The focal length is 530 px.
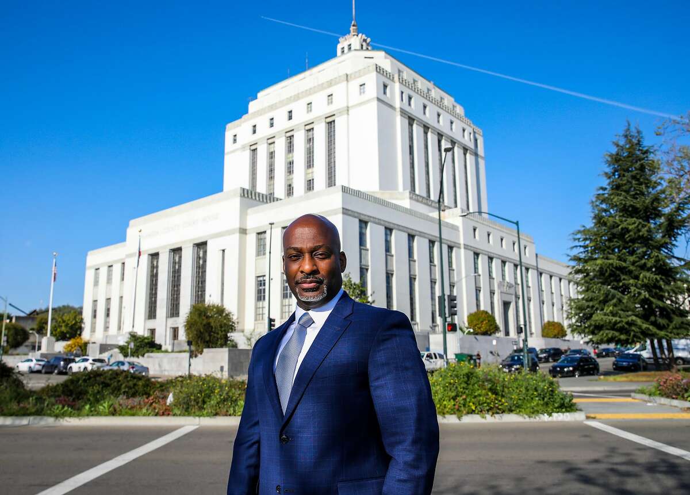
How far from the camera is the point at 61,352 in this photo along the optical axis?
6444 centimetres

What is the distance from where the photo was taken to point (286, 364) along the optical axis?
91.4 inches

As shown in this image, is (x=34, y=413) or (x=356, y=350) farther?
(x=34, y=413)

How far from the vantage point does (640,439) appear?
1004 centimetres

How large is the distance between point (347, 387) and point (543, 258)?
272ft

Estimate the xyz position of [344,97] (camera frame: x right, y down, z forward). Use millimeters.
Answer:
(-108, -18733, 66625)

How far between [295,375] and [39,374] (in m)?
50.2

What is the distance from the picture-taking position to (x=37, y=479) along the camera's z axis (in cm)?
742

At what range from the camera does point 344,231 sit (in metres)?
45.3

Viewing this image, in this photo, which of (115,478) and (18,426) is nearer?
(115,478)

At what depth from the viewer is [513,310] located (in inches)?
2655

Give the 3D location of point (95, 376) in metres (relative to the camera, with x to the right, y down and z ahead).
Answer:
(-7.17, 3.71, 15.31)

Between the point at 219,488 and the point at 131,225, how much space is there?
207 feet

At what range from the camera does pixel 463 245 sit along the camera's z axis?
198 ft

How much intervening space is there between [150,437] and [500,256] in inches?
2408

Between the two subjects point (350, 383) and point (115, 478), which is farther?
point (115, 478)

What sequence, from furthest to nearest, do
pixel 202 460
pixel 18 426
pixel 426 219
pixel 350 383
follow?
pixel 426 219, pixel 18 426, pixel 202 460, pixel 350 383

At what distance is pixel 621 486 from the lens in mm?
6742

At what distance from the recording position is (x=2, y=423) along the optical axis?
42.8 feet

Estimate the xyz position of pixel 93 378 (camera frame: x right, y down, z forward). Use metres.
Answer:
(-7.18, 3.72, 15.23)

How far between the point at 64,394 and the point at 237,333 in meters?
35.0

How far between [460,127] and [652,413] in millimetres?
69356

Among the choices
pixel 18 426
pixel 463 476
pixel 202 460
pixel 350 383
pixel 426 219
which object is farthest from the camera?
pixel 426 219
